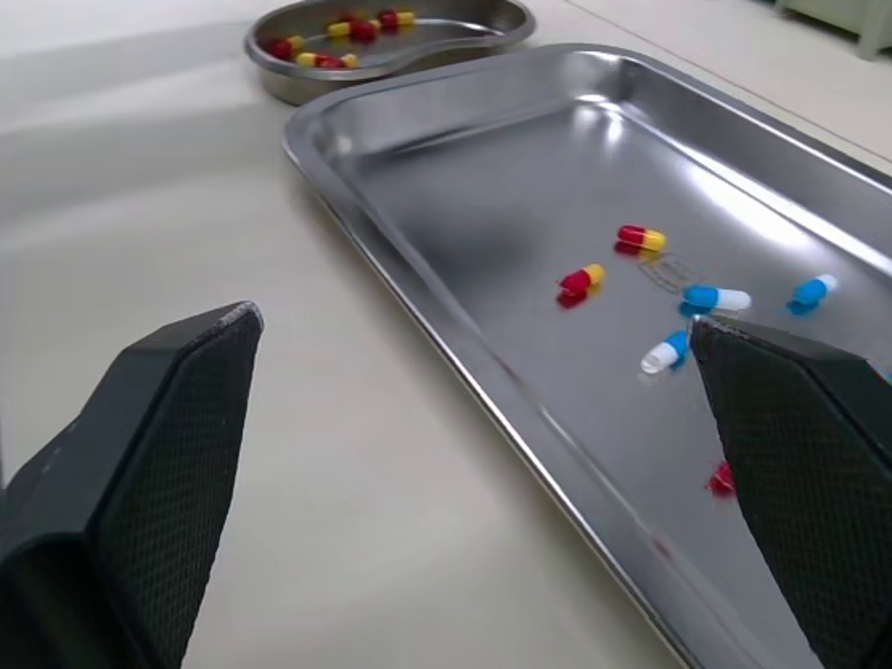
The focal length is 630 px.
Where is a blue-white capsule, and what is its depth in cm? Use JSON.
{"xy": [706, 298], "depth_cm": 22.6}
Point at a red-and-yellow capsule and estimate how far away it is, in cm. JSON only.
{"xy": [630, 233], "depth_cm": 25.3}
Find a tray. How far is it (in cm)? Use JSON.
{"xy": [463, 24], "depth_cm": 42.3}
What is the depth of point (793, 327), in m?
0.225
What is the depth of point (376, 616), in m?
0.149
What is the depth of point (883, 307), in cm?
23.2
